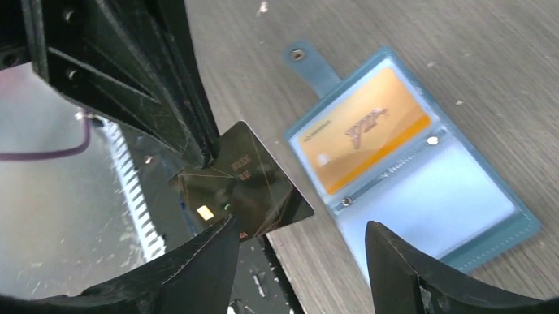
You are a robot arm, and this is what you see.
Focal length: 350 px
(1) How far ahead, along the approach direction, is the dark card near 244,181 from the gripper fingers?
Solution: 25mm from the fingertips.
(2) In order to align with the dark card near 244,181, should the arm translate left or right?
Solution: Left, no doubt.
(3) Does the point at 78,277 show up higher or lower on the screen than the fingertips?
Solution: In the photo, the point at 78,277 appears lower than the fingertips.
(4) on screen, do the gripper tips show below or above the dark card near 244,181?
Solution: In the camera image, the gripper tips are below the dark card near 244,181.
